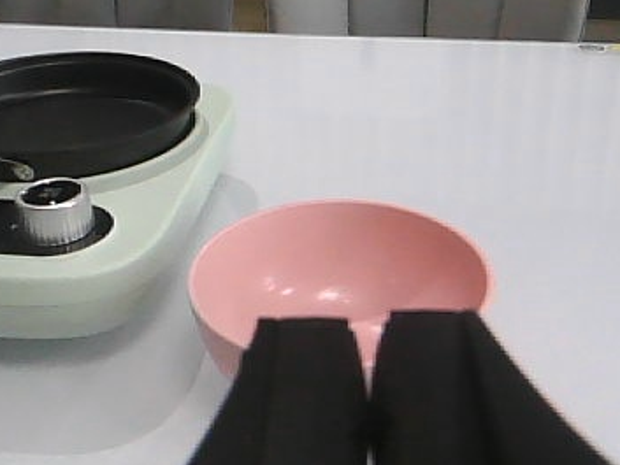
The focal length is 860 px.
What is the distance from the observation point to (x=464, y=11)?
4.195 feet

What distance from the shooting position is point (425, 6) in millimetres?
1308

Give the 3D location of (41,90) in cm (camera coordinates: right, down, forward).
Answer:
(-17.6, -9.4, 57.2)

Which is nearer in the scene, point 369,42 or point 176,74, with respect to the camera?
point 176,74

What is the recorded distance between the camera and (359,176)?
597 mm

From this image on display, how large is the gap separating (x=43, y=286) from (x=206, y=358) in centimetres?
8.6

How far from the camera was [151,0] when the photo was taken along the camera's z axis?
1748 millimetres

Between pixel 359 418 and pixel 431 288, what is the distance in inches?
12.82

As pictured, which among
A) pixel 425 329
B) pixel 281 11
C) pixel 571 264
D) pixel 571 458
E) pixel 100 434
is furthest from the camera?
pixel 281 11

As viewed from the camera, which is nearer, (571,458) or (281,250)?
(571,458)

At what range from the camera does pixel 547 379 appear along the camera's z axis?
1.338ft

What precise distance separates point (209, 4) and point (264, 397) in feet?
5.488

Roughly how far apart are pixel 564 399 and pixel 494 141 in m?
0.292

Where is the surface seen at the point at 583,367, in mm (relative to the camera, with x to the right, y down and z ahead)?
(131, 64, 417)

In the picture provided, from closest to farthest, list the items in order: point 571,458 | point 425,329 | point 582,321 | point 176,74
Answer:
point 571,458 < point 425,329 < point 582,321 < point 176,74

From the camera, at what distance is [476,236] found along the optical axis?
0.525 m

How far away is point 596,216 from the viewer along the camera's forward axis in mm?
547

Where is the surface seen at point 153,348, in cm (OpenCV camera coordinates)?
(-7.5, 5.5, 43.0)

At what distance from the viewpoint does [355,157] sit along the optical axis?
62.6cm

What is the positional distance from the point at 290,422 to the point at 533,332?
0.368 m

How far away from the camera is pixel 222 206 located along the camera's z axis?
557mm

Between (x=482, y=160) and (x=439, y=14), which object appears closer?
(x=482, y=160)
